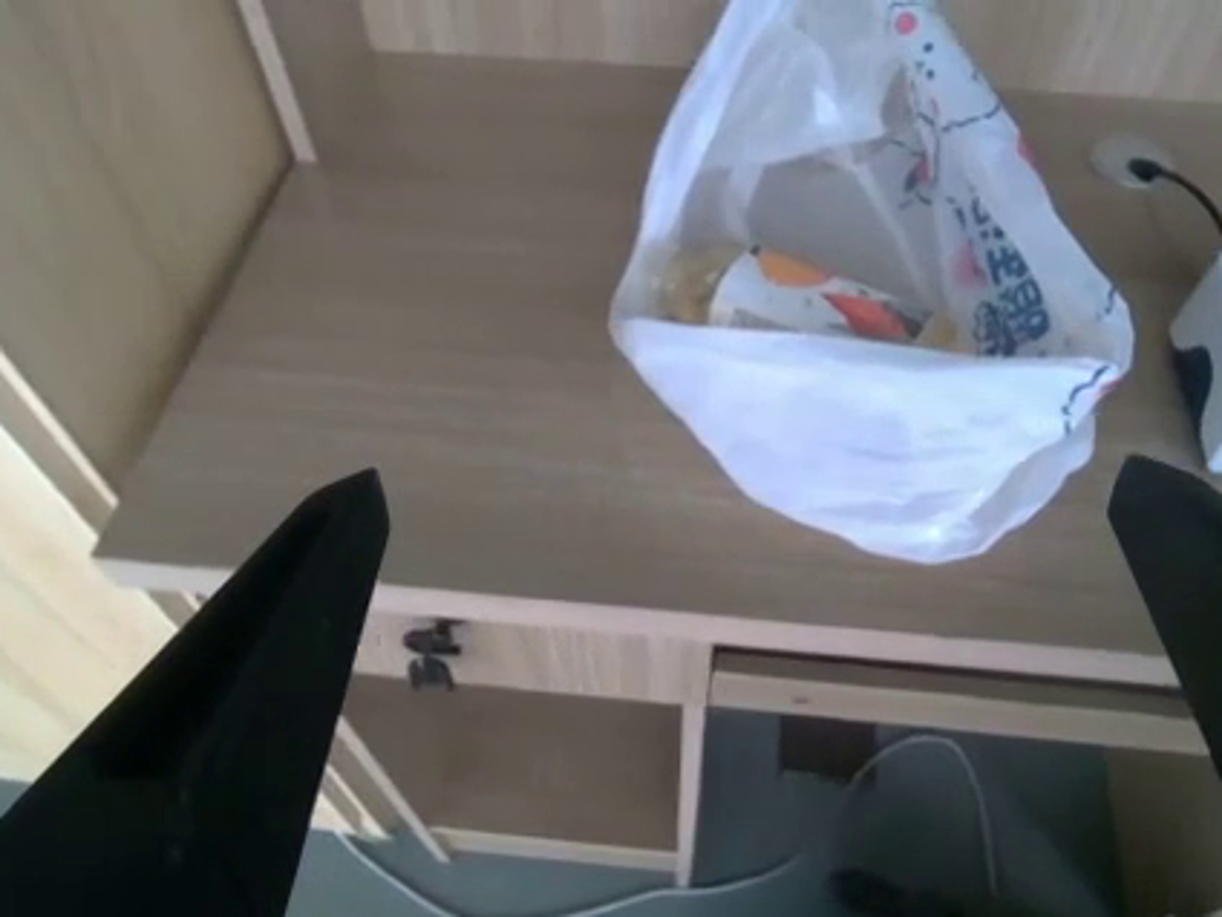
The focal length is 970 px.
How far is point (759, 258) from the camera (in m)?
0.505
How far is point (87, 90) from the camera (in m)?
0.466
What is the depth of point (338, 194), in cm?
63.0
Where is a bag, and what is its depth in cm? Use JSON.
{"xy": [840, 160], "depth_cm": 58.3}
